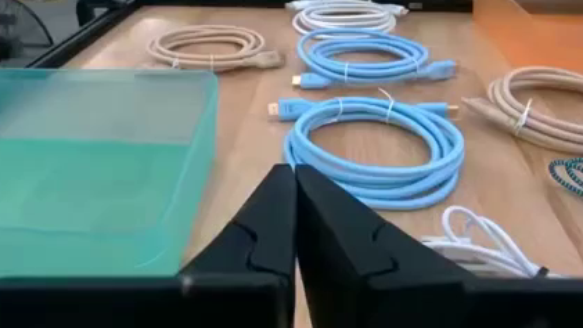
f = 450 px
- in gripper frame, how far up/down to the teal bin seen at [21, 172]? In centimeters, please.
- 12.5 centimeters down
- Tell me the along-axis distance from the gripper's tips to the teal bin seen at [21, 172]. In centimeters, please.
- approx. 22.8 centimeters
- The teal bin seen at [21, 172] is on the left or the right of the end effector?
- left
